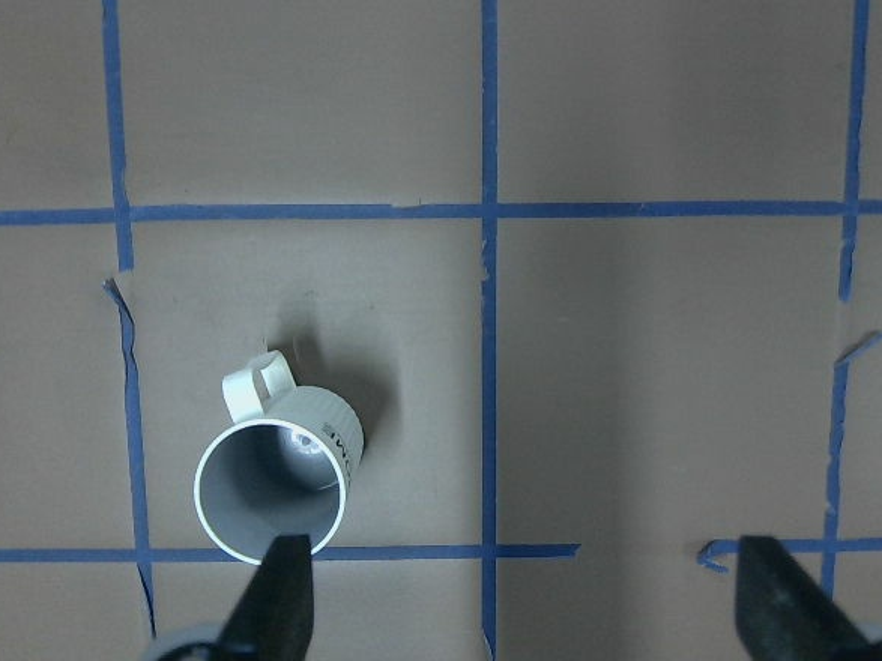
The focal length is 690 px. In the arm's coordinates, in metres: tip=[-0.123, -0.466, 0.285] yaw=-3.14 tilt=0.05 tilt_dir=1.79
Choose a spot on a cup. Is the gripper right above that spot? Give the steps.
Cup: pixel (272, 476)
Where the gripper would land: (479, 321)
Error right in the image ≈ -0.134 m
Error up in the image ≈ -0.097 m
Image right, in the arm's axes = (cos(yaw), sin(yaw)) = (cos(-3.14), sin(-3.14)) = (-1.000, -0.002)
Image up, in the arm's axes = (-sin(yaw), cos(yaw)) = (0.002, -1.000)
Move = error right · image right + error up · image up = -0.134 · (-1.000, -0.002) + (-0.097) · (0.002, -1.000) = (0.134, 0.097) m
Target = tip + move = (-0.123, -0.466) + (0.134, 0.097) = (0.011, -0.369) m
Length of the move = √(0.134² + 0.097²) = 0.165 m
Lined up (within 0.02 m)? 0.165 ≥ 0.02, so no
